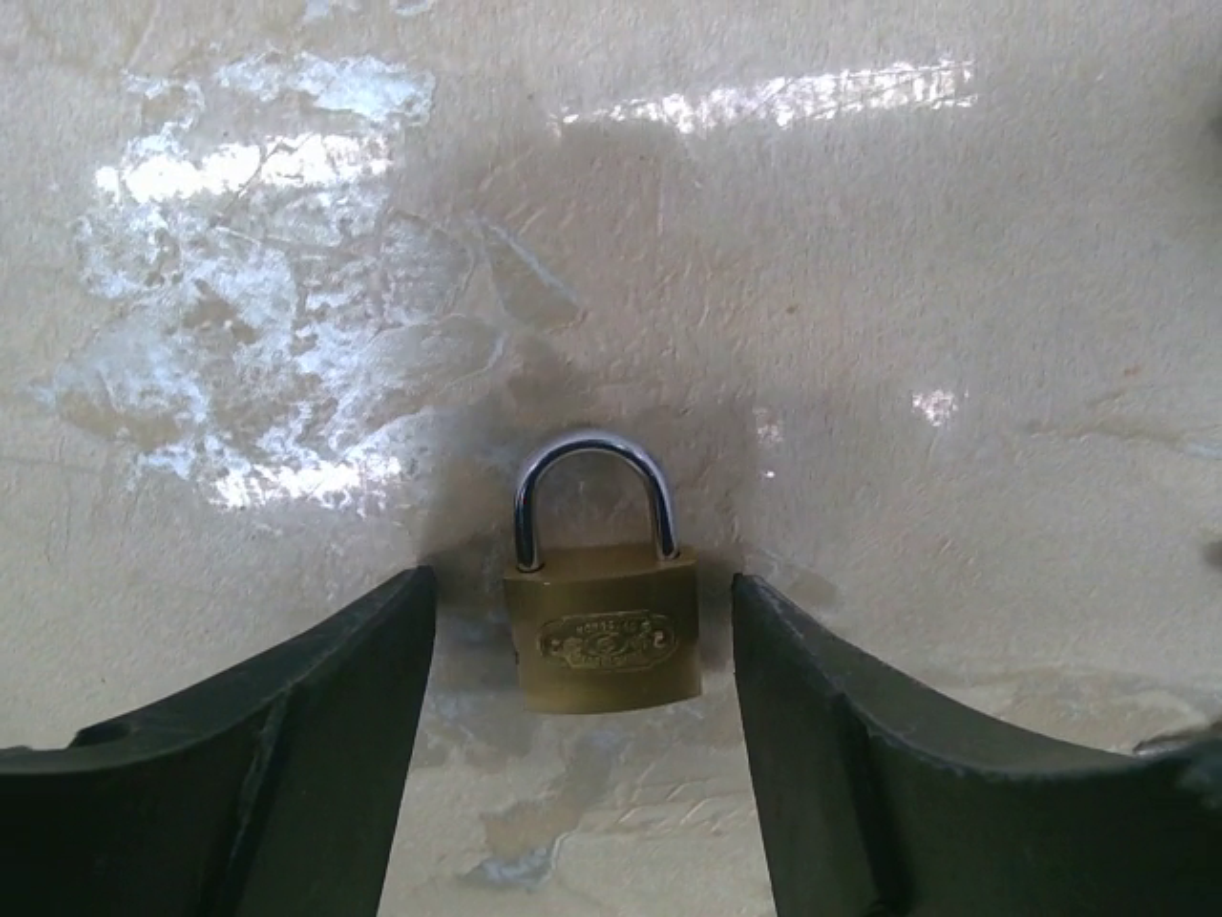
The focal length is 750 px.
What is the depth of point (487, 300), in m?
0.13
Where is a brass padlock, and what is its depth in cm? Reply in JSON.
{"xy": [604, 619], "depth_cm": 14.2}
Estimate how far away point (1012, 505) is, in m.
0.15
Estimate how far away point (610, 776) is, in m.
0.17
